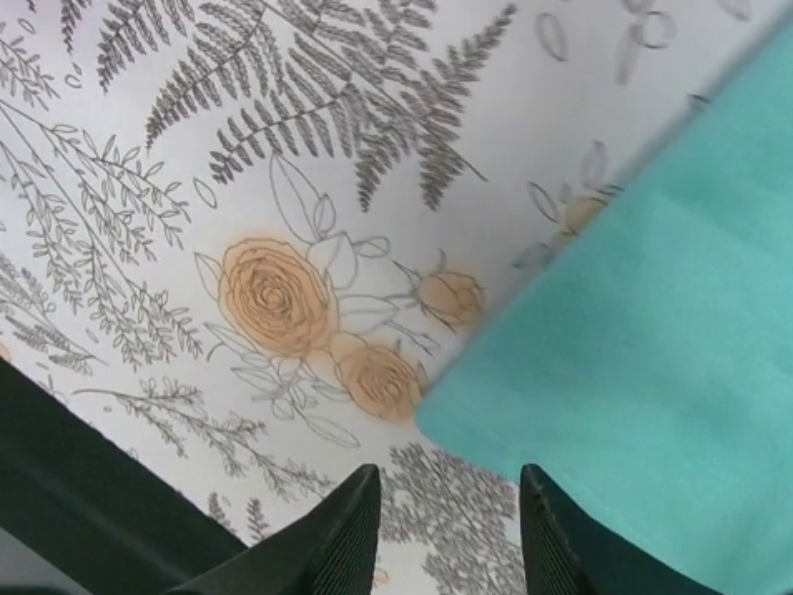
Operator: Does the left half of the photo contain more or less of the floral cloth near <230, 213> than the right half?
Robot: More
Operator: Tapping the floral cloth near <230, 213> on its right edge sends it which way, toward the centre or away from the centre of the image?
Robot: Away from the centre
